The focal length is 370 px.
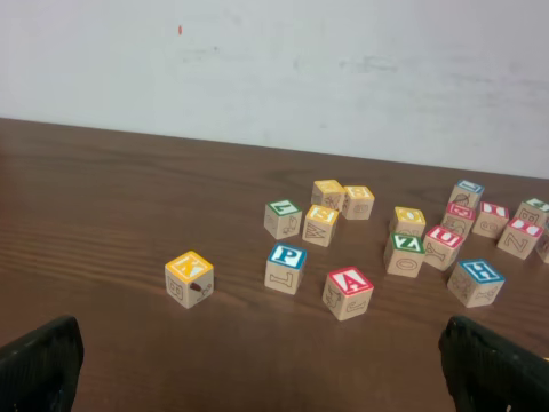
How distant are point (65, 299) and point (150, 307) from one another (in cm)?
7.2

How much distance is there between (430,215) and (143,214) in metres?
0.352

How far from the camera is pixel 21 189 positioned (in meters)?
0.440

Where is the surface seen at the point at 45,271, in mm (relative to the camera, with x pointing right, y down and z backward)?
(-209, 60, -328)

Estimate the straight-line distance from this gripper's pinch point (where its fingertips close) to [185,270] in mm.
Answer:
222

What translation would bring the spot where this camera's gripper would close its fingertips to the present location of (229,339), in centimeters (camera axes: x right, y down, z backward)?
(-3.0, 7.0, -19.3)

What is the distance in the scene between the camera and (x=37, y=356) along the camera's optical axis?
77 mm

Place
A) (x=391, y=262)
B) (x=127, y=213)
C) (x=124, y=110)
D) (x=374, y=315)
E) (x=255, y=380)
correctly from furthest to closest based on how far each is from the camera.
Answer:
(x=124, y=110), (x=127, y=213), (x=391, y=262), (x=374, y=315), (x=255, y=380)

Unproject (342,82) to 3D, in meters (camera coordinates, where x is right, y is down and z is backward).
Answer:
(0.101, -0.185, -0.562)

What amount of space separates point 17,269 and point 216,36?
1.329 ft

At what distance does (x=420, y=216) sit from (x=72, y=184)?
1.386 ft

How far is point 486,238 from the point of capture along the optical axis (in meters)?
0.446

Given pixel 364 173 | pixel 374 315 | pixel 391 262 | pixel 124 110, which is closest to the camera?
pixel 374 315

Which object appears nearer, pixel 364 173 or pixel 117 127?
pixel 364 173

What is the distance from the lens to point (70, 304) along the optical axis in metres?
0.300

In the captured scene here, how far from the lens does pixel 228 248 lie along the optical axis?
38.4 cm

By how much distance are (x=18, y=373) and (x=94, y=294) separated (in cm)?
26.5

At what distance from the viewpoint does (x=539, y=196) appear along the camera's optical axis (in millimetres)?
556

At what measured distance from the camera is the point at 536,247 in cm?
43.3

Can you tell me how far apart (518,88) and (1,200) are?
2.315 feet

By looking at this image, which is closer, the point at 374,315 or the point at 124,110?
the point at 374,315

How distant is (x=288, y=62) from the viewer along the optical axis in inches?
21.79

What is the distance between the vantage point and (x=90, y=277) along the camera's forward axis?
32.9cm

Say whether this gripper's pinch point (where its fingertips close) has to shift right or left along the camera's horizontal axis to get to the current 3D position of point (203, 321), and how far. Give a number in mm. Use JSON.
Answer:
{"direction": "left", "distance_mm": 53}

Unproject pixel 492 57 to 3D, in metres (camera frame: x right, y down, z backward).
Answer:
(0.306, -0.209, -0.532)

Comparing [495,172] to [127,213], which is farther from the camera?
[495,172]

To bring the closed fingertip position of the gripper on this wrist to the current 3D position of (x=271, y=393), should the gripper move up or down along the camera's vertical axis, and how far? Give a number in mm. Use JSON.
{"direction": "down", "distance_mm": 95}
